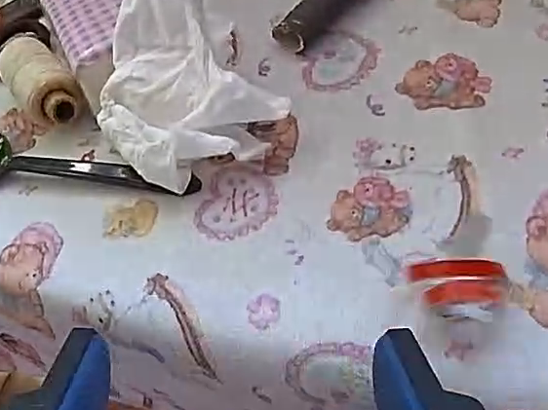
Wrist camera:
Edge to edge, the twine spool spans 0.024 m.
The depth at the twine spool is 0.216 m.
